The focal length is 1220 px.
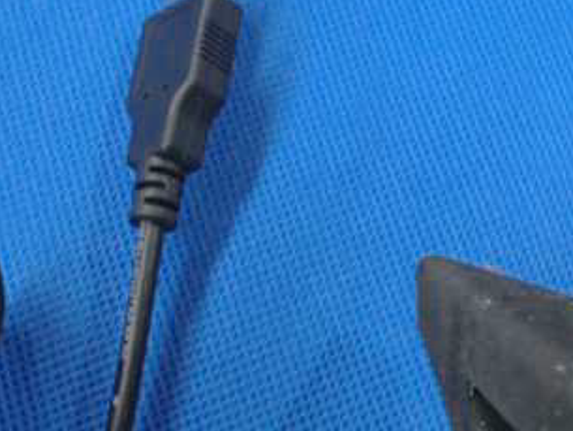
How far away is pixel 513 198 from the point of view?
19.0 cm

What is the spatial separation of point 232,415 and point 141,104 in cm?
4.5

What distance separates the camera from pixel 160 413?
16.8 cm

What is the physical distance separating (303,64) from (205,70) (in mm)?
33

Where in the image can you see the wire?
[136, 335]

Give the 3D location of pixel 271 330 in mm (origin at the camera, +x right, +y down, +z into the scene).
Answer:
(-2, 16, 175)

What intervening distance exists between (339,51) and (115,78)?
0.036 m

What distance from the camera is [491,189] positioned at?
0.623ft

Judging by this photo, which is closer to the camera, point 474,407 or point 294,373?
point 474,407

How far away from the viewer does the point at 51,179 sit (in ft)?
0.588

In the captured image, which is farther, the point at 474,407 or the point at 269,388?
the point at 269,388

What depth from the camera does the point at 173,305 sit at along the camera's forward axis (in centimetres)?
17.4

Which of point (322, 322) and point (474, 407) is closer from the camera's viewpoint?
point (474, 407)

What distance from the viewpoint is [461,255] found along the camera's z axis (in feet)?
0.604

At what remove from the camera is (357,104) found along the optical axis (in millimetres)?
192

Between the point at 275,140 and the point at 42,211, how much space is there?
0.122ft

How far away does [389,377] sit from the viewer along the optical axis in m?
0.175

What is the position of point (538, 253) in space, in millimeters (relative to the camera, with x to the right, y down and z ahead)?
(38, 6, 187)
